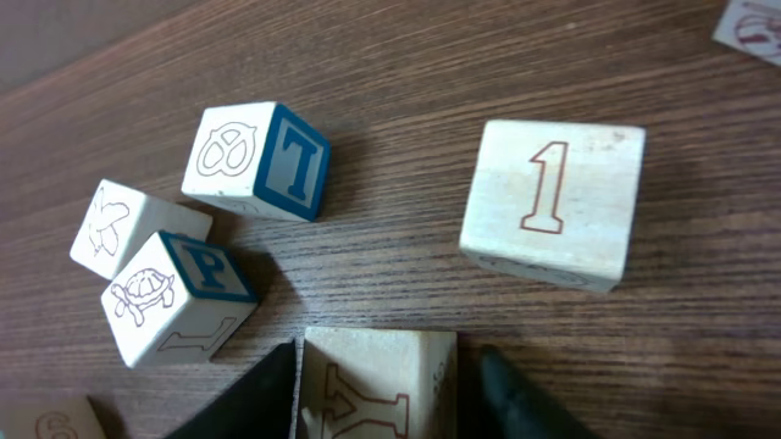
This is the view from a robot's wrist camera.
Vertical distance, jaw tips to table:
2 cm
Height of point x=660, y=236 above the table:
0 cm
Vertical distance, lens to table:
11 cm
